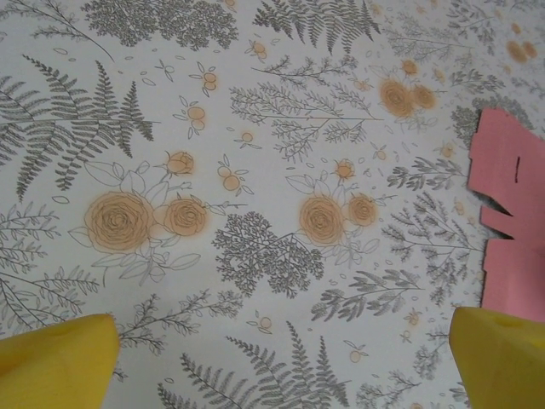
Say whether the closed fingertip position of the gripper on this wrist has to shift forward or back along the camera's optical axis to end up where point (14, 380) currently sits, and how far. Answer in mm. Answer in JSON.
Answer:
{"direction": "back", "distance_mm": 32}

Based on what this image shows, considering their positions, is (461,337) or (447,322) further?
(447,322)

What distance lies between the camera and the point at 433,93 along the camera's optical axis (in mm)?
376

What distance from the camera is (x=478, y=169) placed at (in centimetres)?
35.4

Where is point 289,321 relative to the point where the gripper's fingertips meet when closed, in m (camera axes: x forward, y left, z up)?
(0.138, -0.008, -0.047)

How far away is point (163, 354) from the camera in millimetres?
197

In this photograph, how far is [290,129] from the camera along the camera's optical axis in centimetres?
28.4

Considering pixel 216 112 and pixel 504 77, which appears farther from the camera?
pixel 504 77

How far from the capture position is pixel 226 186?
245 millimetres

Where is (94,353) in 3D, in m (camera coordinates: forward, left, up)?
(0.085, 0.047, -0.038)

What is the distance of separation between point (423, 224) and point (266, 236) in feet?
0.513

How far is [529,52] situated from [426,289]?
1.469ft

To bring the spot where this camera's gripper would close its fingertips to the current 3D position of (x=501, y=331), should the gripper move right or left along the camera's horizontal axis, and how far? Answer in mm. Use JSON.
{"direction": "right", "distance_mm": 49}

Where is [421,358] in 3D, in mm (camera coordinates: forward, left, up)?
(261, -116, -122)

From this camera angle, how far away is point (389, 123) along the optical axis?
33.2cm

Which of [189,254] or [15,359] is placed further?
[189,254]

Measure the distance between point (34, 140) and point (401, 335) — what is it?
11.61 inches

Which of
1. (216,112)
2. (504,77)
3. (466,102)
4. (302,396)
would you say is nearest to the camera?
(302,396)

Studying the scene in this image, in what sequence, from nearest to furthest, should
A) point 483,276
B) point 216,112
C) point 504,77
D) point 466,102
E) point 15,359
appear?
point 15,359
point 216,112
point 483,276
point 466,102
point 504,77

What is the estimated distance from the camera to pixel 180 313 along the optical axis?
0.679 ft

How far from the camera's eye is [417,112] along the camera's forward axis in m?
0.354

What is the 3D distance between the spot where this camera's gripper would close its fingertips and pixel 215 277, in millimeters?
136

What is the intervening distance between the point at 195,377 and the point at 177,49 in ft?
0.791

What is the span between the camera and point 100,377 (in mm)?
88

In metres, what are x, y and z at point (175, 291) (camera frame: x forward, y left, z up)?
(0.210, 0.063, -0.055)

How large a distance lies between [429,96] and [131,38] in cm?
30.8

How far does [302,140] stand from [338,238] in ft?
0.290
